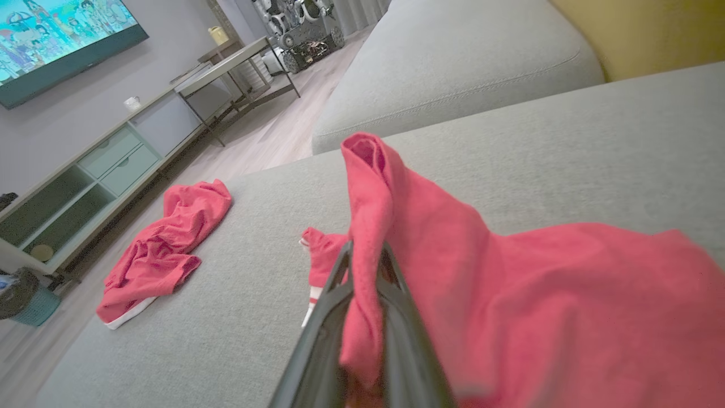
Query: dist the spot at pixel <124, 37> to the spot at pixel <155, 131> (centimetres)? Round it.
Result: 86 cm
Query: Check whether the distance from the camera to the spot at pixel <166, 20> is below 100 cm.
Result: No
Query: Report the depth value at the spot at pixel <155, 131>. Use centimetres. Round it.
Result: 201 cm
